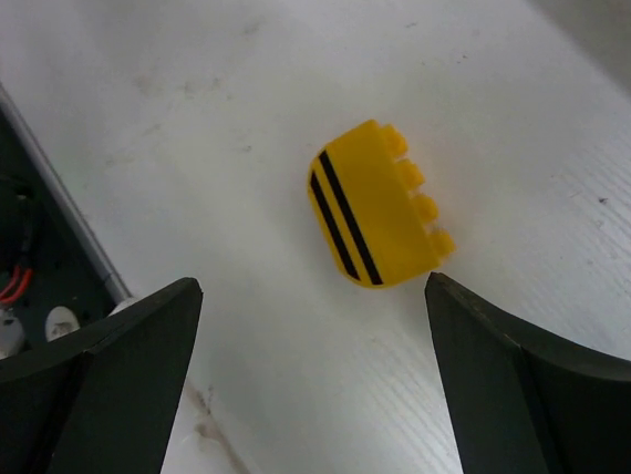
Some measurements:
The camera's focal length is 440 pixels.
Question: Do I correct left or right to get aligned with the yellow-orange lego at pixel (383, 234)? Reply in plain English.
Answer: Right, that's it.

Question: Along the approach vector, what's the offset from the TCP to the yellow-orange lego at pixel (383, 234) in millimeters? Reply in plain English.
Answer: 25 millimeters forward.

